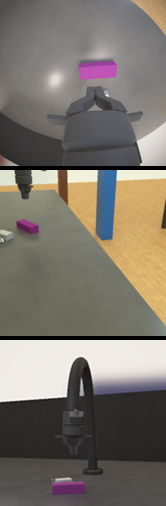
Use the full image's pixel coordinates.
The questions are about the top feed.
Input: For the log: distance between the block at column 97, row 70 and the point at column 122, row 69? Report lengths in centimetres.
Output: 9.1 centimetres.
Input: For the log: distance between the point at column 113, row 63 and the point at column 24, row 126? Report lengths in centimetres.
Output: 90.1 centimetres.
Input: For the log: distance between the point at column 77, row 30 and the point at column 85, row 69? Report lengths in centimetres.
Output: 10.5 centimetres.
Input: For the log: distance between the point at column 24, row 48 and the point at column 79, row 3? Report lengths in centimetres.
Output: 21.6 centimetres.
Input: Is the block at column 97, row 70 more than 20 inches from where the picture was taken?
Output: No.
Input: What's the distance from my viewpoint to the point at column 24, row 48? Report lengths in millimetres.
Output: 206 millimetres.
